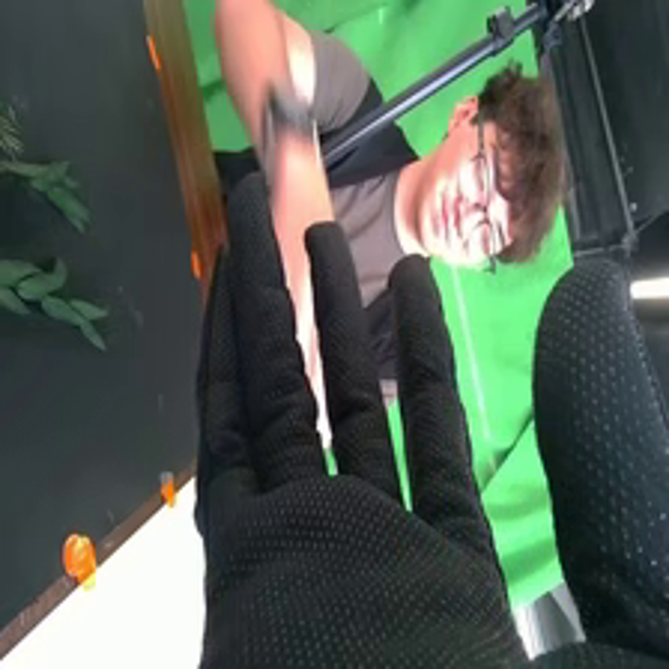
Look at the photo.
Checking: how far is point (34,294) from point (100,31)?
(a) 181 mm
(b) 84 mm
(a) 181 mm
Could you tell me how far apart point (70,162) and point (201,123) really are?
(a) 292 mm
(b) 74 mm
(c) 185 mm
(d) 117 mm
(a) 292 mm
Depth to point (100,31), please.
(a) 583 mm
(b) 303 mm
(b) 303 mm
